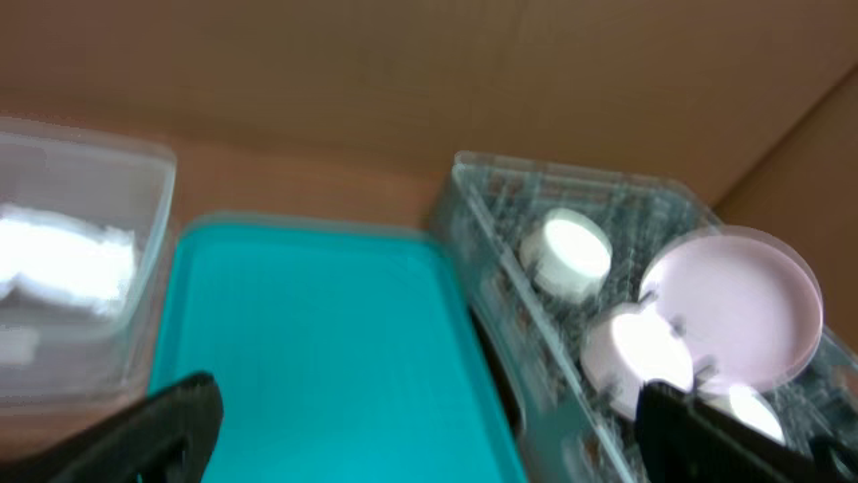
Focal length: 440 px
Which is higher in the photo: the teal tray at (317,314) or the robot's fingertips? The teal tray at (317,314).
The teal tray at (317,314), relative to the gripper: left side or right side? Left.
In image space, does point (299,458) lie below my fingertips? Yes.
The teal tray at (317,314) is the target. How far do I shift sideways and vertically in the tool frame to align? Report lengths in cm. 11.5 centimeters to the left, 18.8 centimeters down.
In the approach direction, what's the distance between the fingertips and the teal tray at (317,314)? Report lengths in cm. 29.4 centimeters.
